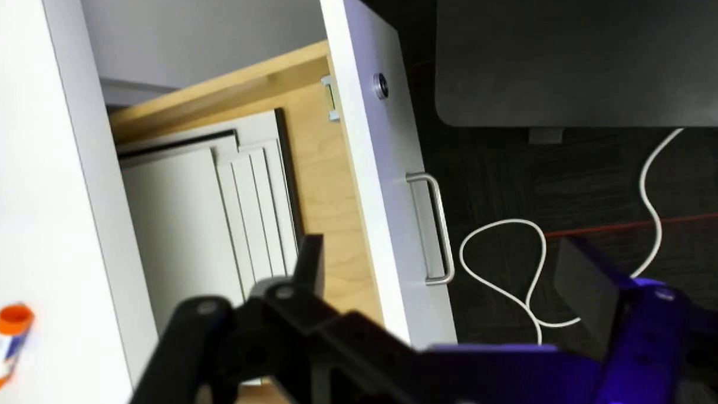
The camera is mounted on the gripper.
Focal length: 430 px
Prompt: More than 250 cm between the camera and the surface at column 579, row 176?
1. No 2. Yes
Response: 1

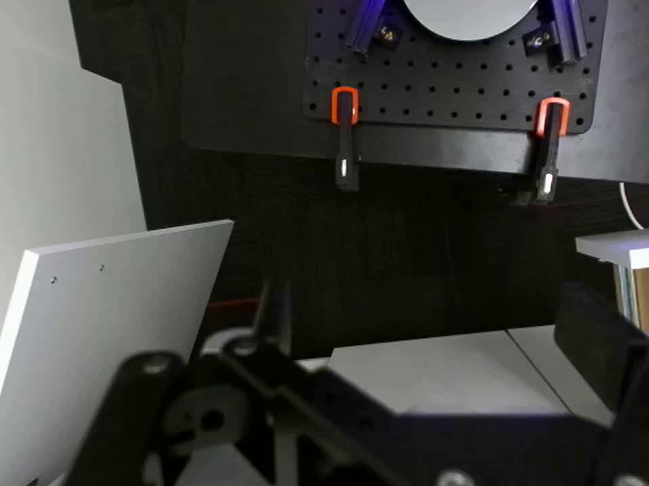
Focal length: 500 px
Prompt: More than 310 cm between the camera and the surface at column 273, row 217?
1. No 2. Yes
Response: 1

